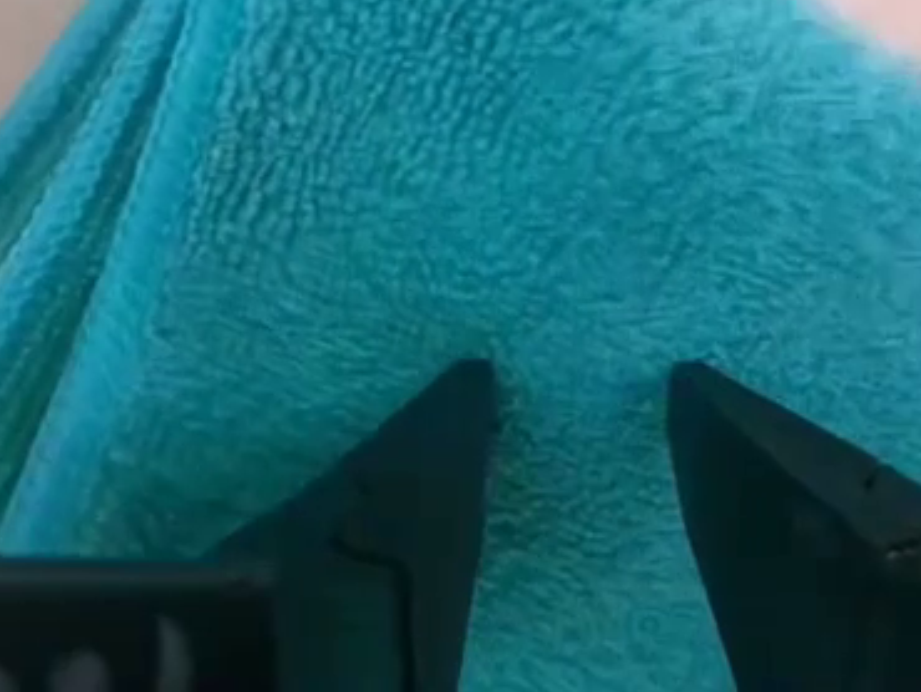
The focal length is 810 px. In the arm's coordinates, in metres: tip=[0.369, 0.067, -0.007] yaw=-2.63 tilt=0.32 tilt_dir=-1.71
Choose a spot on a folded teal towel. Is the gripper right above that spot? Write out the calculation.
Folded teal towel: pixel (576, 337)
Going straight down, the gripper lands at: (572, 386)
Gap right in the image ≈ 0.000 m
Gap up in the image ≈ 0.007 m
Image right, in the arm's axes = (cos(yaw), sin(yaw)) = (cos(-2.63), sin(-2.63)) = (-0.872, -0.490)
Image up, in the arm's axes = (-sin(yaw), cos(yaw)) = (0.490, -0.872)
Move = gap right × image right + gap up × image up = 0.000 × (-0.872, -0.490) + 0.007 × (0.490, -0.872) = (0.003, -0.006) m
Target = tip + move = (0.369, 0.067) + (0.003, -0.006) = (0.372, 0.061) m
Length of the move = √(0.003² + (-0.006)²) = 0.007 m
Lined up (within 0.02 m)? 0.007 < 0.02, so yes
